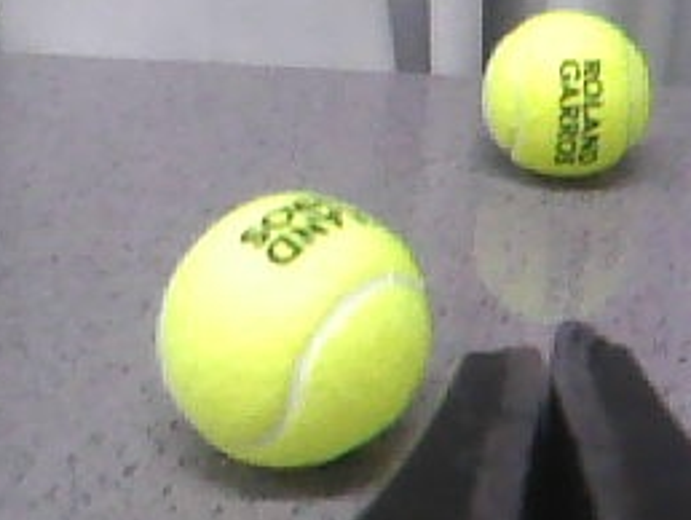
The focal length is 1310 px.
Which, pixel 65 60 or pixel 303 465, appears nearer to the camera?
pixel 303 465

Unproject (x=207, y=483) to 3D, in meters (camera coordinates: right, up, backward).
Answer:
(-0.033, -0.055, -0.347)

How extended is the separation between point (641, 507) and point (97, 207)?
433 mm

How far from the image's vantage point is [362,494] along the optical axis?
13.42 inches

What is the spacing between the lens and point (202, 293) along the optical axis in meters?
0.33

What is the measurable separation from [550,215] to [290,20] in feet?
0.70

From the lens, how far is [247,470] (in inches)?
13.84

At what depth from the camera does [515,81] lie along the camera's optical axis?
0.51 meters

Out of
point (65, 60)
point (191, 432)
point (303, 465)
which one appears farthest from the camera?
point (65, 60)

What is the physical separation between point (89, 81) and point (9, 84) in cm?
3.5

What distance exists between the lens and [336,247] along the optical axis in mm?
325

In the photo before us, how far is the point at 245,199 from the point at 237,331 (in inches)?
7.81

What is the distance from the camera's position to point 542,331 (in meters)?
0.42

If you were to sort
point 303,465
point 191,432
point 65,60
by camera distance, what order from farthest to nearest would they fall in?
point 65,60 > point 191,432 > point 303,465

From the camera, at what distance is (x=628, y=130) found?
1.680ft

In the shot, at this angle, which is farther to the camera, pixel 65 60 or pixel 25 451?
pixel 65 60

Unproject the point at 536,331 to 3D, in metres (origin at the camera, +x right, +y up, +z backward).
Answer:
(0.060, -0.023, -0.417)

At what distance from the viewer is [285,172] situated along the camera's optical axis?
0.54 metres

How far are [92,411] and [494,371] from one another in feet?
0.90

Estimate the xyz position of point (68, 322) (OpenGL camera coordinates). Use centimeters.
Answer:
(-8.3, -1.8, -42.4)

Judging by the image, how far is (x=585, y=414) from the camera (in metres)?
0.10

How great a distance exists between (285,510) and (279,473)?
0.02m
